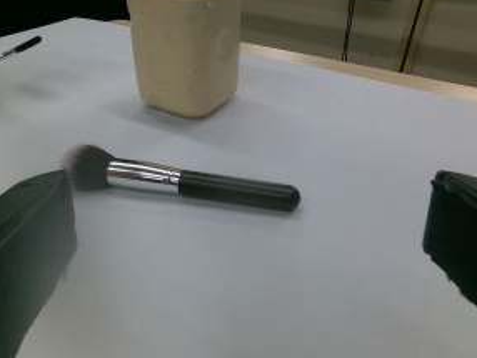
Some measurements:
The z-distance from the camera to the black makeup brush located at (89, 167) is 10.1 inches.
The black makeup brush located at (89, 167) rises 0.8 inches from the table.
